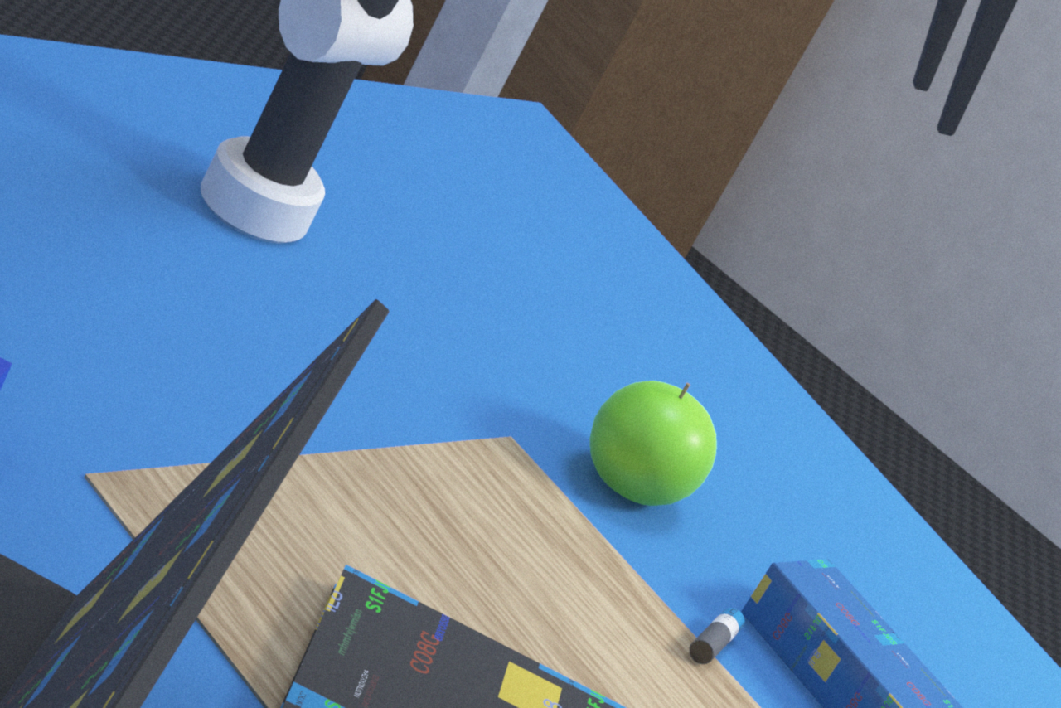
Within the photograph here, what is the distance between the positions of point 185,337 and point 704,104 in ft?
8.305

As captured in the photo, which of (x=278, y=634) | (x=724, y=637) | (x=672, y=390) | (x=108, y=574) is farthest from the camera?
(x=672, y=390)

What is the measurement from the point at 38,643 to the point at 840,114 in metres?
3.043

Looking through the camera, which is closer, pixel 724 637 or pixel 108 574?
pixel 108 574

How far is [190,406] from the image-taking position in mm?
1403

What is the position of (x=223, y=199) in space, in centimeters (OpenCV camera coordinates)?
(-18.5, -9.3, 158.1)

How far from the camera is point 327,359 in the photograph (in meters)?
1.085

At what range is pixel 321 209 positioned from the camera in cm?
166.3

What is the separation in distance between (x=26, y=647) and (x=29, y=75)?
567mm

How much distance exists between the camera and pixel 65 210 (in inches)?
59.57

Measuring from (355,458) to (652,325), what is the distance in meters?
0.368

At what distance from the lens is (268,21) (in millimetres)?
4228

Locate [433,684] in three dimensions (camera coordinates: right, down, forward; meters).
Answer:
(-0.047, 0.159, 1.267)

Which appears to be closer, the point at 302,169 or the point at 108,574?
the point at 108,574

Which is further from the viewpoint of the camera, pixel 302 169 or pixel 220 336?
pixel 302 169

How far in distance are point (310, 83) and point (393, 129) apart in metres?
0.262

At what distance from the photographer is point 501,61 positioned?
11.876ft

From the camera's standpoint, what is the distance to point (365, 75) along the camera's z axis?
4.156 metres

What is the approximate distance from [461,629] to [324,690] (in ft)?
0.370

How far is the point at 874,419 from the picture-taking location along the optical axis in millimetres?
4045

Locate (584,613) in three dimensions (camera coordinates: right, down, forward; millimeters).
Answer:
(29, 139, 1410)

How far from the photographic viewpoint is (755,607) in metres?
1.482

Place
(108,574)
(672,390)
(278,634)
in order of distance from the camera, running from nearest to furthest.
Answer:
(108,574), (278,634), (672,390)
